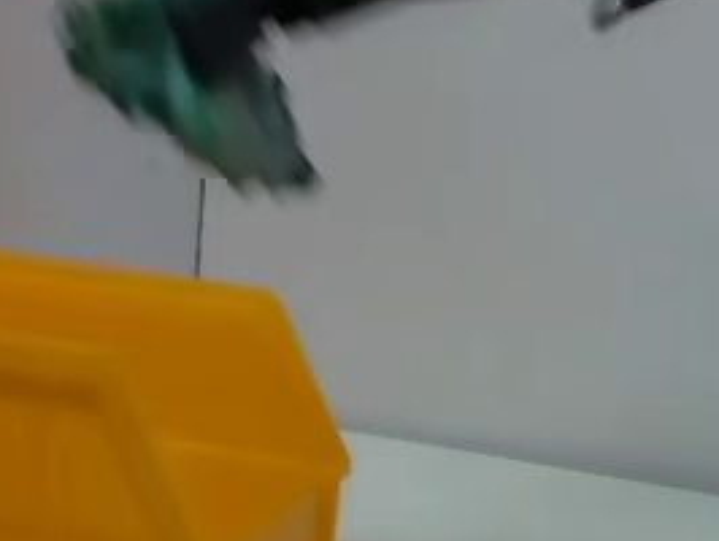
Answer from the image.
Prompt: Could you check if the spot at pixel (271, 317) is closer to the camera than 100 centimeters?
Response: yes

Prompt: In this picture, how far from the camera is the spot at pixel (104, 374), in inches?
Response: Depth: 18.9 inches.

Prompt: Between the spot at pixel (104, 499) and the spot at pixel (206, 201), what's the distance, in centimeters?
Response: That's roughly 46.3 centimeters.

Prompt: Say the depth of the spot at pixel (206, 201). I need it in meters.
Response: Depth: 0.943 meters.

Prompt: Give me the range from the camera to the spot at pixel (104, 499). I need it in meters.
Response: Maybe 0.493 meters.

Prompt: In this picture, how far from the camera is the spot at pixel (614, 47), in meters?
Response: 0.855 meters, roughly.

